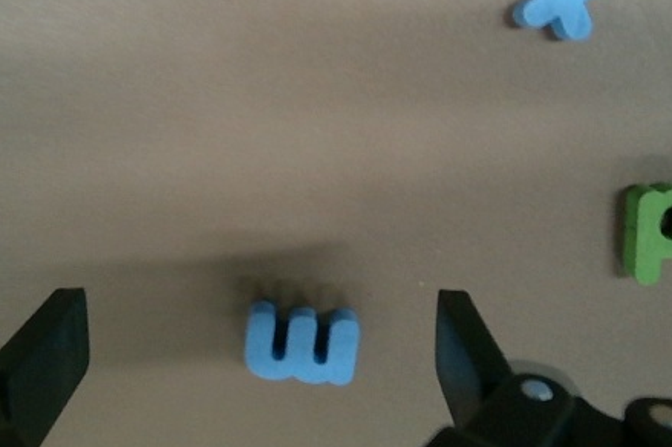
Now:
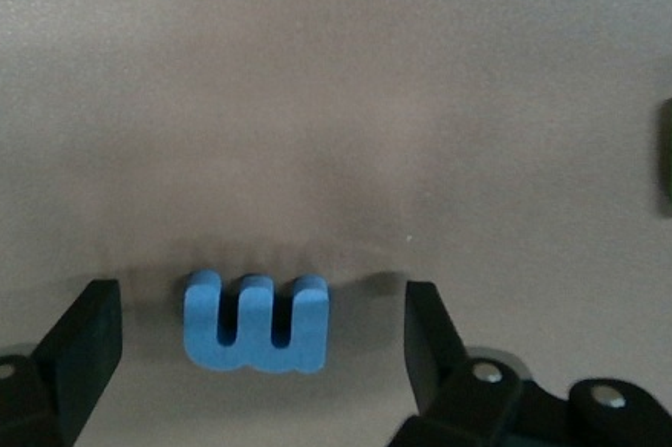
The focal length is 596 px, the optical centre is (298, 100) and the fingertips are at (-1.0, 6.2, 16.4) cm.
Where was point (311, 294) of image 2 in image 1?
[346, 324]
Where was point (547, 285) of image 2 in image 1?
[525, 325]
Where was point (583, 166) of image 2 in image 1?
[557, 234]
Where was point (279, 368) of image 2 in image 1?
[317, 379]
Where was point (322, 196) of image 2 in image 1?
[357, 248]
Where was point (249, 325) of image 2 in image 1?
[296, 345]
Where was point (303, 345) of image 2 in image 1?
[337, 362]
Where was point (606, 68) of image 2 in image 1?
[577, 162]
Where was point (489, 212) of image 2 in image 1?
[483, 266]
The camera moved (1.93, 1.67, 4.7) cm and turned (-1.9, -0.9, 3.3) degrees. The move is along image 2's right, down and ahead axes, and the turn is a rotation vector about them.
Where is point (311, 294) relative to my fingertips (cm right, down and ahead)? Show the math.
In image 1: (346, 324)
Lens distortion: small
Without the rotation = (346, 324) rotated by (1.9, 0.9, -3.3) degrees = (367, 299)
Parallax in x = 367 - 311 = 56 px
Pixels from centre = 367 - 298 = 69 px
Depth = (focal length * move right - pixels from centre * move ahead) / parallax = (596 * 1.93 - 69 * 4.7) / 56 = (1150.28 - 324.3) / 56 = 825.98 / 56 = 14.7 cm
Right of the camera = (x - centre x) * depth / focal length = (311 - 298) * 14.7 / 596 = 0.3 cm
Down from the camera = (y - centre y) * depth / focal length = (294 - 100) * 14.7 / 596 = 4.8 cm
From the fingertips = (right, down, depth) - fingertips = (0.3, 4.8, 14.7) - (-1.0, 6.2, 16.4) = (1.3, -1.4, -1.7) cm
Between the fingers? maybe
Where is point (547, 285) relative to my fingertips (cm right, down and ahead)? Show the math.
In image 1: (525, 325)
Lens distortion: small
Without the rotation = (525, 325) rotated by (1.9, 0.9, -3.3) degrees = (545, 290)
Parallax in y = 290 - 285 = 5 px, too small to triangulate
Estimated depth: about 15.7 cm
Right of the camera = (x - centre x) * depth / focal length = (547 - 298) * 15.7 / 596 = 6.6 cm
Down from the camera = (y - centre y) * depth / focal length = (285 - 100) * 15.7 / 596 = 4.9 cm
From the fingertips = (right, down, depth) - fingertips = (6.6, 4.9, 15.7) - (-1.0, 6.2, 16.4) = (7.6, -1.3, -0.7) cm
Between the fingers? no
